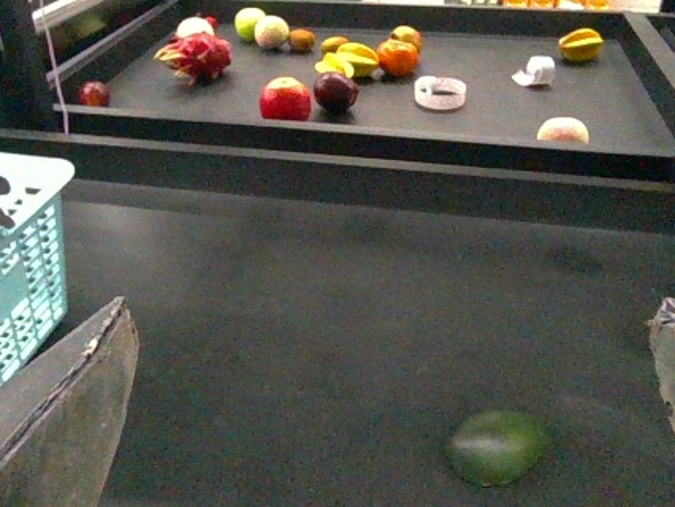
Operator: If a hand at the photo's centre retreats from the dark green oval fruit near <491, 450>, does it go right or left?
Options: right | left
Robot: left
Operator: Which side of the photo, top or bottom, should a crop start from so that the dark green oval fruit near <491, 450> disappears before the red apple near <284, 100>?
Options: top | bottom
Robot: bottom
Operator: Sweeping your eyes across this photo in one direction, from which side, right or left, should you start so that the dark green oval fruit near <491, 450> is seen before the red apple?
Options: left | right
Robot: right
